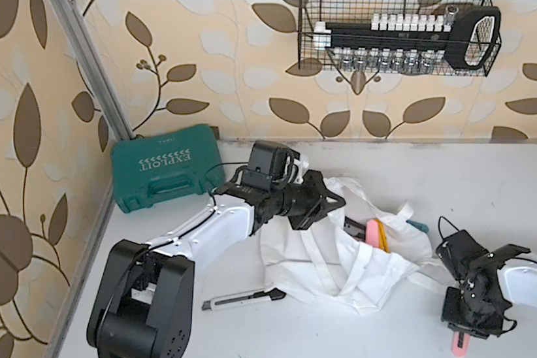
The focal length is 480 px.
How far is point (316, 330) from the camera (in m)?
0.918
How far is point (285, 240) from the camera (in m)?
1.013
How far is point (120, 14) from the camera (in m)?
1.001
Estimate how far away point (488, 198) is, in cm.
112.4
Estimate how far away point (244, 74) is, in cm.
111.0
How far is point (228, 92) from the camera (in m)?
1.146
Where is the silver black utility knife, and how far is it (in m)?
(250, 295), 0.955 m
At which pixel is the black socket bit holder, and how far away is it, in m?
(381, 44), 0.870 m
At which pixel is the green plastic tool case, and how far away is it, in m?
(185, 162), 1.122 m
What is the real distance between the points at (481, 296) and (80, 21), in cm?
94.5
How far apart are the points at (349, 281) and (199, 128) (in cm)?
58.6
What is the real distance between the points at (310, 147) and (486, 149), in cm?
44.9
